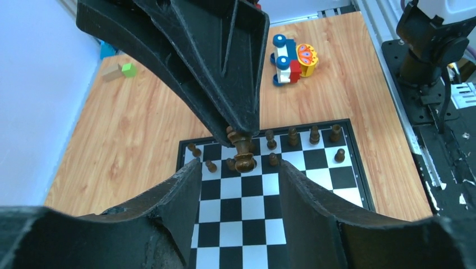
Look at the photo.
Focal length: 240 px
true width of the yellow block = 40 mm
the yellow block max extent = 68 mm
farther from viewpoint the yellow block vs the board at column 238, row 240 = The yellow block
